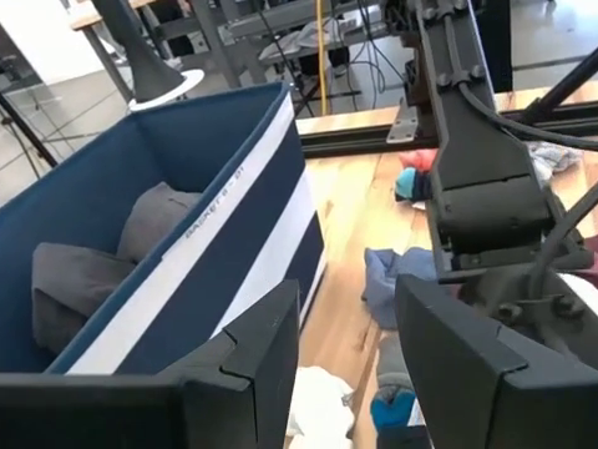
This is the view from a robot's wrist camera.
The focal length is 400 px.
additional distance the navy striped bin located at (x=243, y=237) beyond pixel (x=436, y=208)	10 centimeters
viewer distance to pixel (x=69, y=102)	344 centimeters
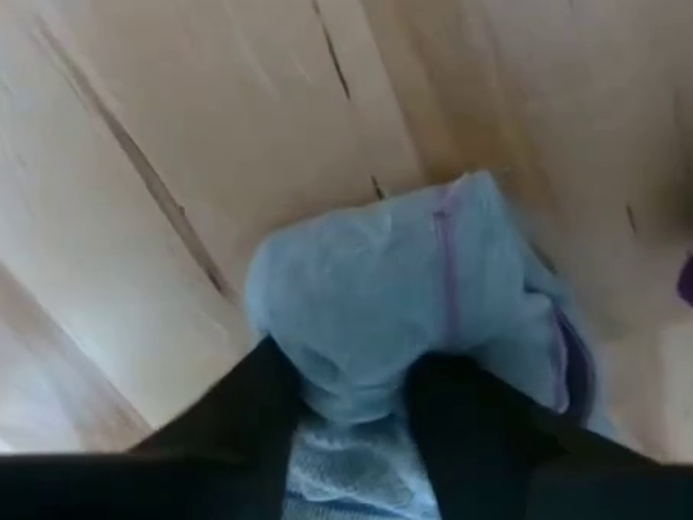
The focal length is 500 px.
viewer distance to the pale blue sock located at (x=406, y=302)	9 centimeters
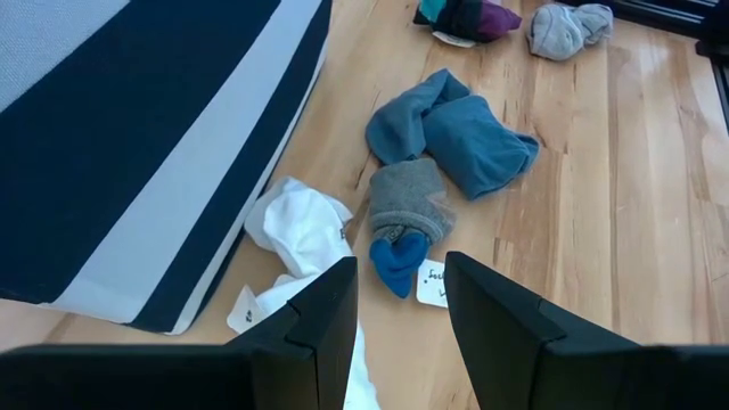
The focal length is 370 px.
viewer distance to the white garment located at (x=299, y=222)	29 centimeters
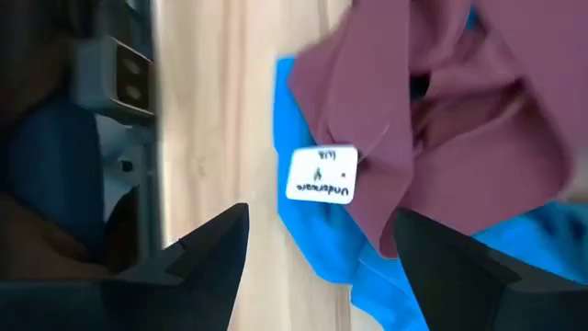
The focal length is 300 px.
viewer distance to the bright blue garment located at (x=322, y=248)	20 centimeters
